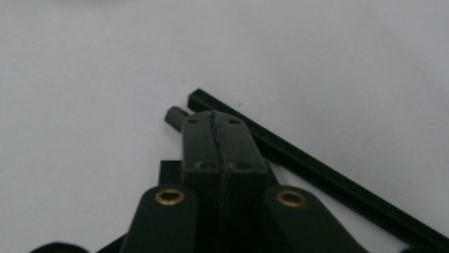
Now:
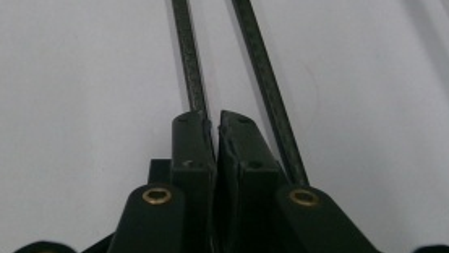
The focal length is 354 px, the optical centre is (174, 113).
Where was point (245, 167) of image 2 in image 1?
on the gripper
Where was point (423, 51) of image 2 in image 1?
out of view
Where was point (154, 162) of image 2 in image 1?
on the gripper
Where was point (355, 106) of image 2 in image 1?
out of view
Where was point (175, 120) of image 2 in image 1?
on the gripper
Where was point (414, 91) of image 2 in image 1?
out of view
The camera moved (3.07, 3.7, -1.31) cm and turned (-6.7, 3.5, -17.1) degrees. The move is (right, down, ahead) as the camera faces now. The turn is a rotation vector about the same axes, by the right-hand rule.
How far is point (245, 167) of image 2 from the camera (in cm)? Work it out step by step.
In image 1: it moves with the camera, so can't triangulate
Depth: about 7.1 cm
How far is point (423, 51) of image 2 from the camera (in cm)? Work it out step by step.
In image 1: out of view, so can't triangulate
Depth: about 13.2 cm
